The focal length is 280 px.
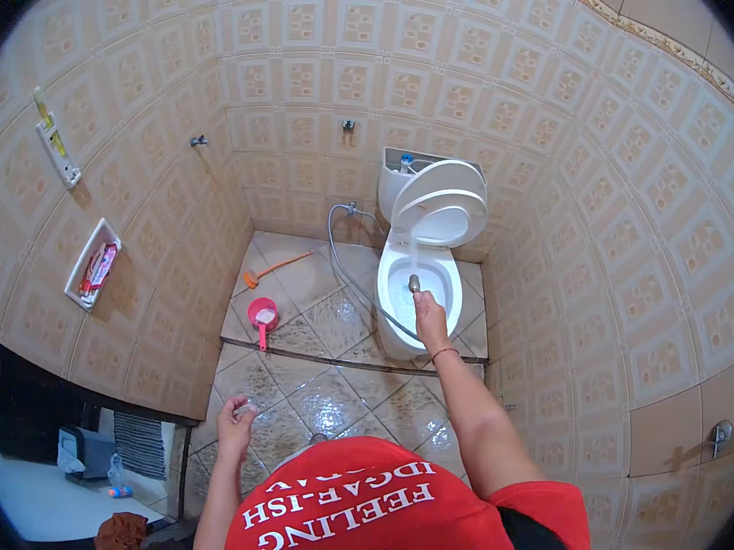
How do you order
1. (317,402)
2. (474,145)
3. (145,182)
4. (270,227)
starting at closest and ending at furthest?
(145,182) < (474,145) < (317,402) < (270,227)

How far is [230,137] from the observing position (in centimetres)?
109.5

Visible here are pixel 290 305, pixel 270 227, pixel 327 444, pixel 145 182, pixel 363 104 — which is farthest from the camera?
pixel 270 227

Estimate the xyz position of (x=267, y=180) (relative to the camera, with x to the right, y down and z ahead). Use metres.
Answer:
(-0.523, -0.500, 1.368)

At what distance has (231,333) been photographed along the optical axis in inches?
51.88

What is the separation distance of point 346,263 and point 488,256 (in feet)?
2.836

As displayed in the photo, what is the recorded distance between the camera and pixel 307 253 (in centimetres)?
164.5

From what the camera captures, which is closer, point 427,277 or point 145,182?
point 145,182

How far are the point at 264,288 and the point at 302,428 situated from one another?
2.528 feet

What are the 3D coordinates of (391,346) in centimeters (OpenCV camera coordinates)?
(10.5, 30.3, 116.9)

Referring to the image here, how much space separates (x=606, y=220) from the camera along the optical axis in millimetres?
678

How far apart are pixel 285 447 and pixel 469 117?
1.628 metres

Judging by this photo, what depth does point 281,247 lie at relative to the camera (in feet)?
5.394

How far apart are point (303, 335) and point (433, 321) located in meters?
0.965

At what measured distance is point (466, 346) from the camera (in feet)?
4.760

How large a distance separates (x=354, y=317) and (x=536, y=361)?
36.36 inches

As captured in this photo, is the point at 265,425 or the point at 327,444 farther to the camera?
the point at 265,425

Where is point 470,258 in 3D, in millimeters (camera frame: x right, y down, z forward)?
(676, -111, 1762)

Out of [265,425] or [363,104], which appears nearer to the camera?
[363,104]

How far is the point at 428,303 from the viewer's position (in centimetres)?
56.9

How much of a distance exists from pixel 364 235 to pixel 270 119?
848 millimetres

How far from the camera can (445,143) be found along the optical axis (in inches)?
42.18

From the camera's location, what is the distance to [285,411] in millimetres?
1201
